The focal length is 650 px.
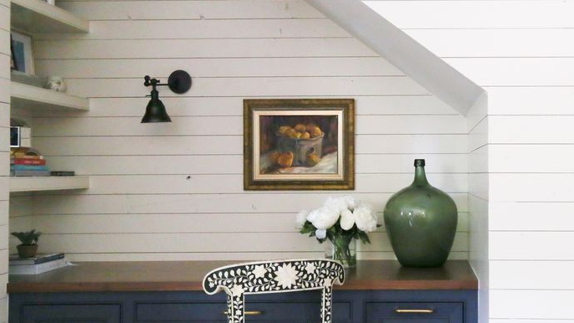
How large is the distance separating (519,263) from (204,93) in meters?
1.89

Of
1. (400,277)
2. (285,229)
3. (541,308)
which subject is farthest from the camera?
(285,229)

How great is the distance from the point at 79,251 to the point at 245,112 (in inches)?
44.0

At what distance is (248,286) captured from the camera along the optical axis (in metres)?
2.28

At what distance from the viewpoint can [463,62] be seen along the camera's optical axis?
2.25 meters

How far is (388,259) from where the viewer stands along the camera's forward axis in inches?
128

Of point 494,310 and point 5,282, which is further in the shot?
point 5,282

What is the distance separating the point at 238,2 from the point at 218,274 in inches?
66.2

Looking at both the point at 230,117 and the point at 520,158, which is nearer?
the point at 520,158

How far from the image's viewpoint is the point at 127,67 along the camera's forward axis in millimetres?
3493

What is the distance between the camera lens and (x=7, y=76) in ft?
9.45

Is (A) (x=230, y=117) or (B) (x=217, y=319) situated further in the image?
(A) (x=230, y=117)

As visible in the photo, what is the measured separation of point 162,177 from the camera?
136 inches

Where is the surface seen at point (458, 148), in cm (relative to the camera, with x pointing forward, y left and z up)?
(321, -87, 7)

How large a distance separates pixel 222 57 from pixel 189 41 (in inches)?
7.5

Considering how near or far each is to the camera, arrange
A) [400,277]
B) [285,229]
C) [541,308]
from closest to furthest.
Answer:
[541,308]
[400,277]
[285,229]

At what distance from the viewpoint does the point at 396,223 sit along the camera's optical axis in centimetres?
293

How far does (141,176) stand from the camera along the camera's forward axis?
11.4 feet

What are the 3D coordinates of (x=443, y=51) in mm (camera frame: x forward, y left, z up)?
(2271, -554, 390)

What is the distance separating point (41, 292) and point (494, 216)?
189 centimetres

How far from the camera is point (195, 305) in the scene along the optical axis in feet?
8.95

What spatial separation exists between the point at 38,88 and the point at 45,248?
877 millimetres

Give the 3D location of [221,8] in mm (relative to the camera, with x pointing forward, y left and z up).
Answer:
(3446, 324, 776)
